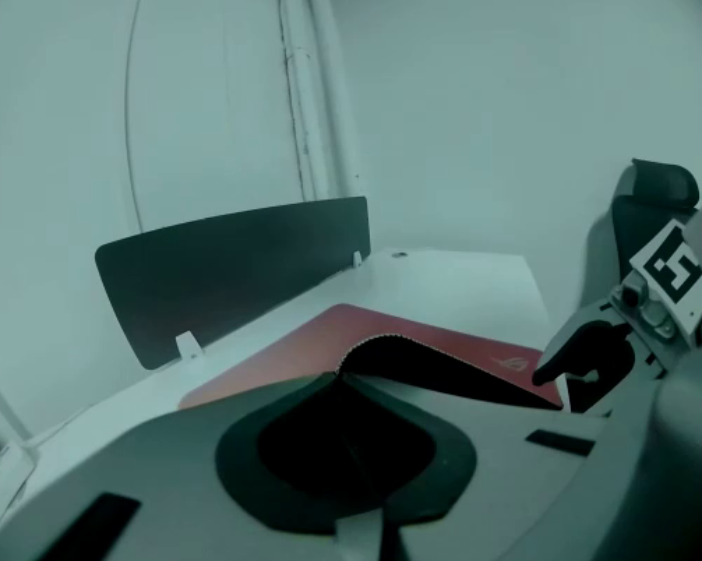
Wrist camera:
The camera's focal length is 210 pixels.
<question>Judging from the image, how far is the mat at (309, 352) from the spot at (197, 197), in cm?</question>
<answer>44.3 cm.</answer>
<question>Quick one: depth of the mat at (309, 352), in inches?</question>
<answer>14.0 in.</answer>
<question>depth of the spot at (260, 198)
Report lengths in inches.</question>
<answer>22.2 in.</answer>
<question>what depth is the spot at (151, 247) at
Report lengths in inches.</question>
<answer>10.3 in.</answer>
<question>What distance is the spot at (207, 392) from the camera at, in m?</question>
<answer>0.266 m.</answer>
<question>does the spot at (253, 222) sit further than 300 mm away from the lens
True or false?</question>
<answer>True.</answer>
